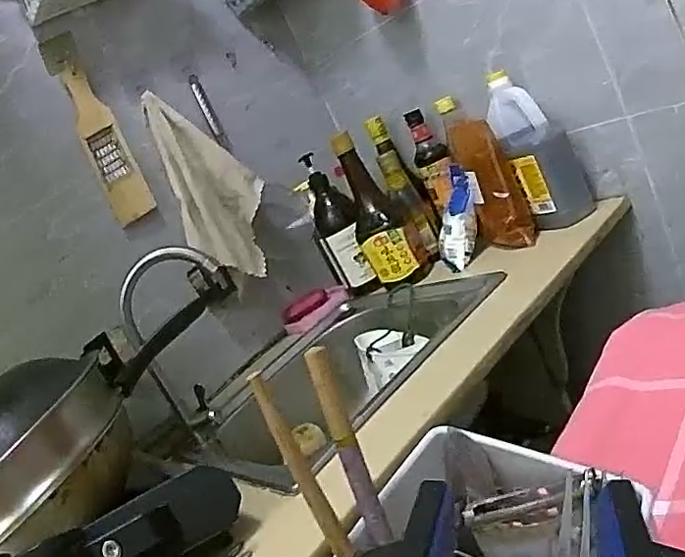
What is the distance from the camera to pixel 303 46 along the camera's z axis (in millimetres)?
1154

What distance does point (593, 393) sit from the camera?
40.9 cm

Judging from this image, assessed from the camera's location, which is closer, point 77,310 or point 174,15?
point 77,310

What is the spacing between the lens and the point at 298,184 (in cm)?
113.1

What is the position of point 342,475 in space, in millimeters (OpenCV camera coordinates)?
(-4, 178, 537)

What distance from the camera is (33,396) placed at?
529mm

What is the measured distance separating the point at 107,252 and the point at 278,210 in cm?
31.6

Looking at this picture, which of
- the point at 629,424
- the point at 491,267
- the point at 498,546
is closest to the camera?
the point at 498,546

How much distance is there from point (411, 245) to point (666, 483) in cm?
66.3

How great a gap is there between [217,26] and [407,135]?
423mm

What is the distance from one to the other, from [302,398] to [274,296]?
21.8 centimetres

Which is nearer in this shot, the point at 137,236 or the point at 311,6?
the point at 137,236

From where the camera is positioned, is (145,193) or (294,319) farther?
(294,319)

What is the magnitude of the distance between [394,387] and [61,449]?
0.350 metres

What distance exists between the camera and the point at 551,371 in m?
0.957

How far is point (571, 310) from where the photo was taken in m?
1.008

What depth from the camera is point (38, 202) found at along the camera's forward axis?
842 mm

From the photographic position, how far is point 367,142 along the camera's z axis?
1.161 m

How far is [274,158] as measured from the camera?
111.2 centimetres

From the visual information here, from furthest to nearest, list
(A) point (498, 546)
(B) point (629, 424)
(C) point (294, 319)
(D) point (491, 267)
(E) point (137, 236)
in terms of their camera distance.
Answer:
1. (C) point (294, 319)
2. (E) point (137, 236)
3. (D) point (491, 267)
4. (B) point (629, 424)
5. (A) point (498, 546)

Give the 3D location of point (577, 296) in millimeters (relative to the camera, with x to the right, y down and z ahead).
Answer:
(401, 27, 985)

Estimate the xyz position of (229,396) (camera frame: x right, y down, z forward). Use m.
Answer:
(-0.186, 0.180, 0.946)

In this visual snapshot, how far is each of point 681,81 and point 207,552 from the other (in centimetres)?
79.5
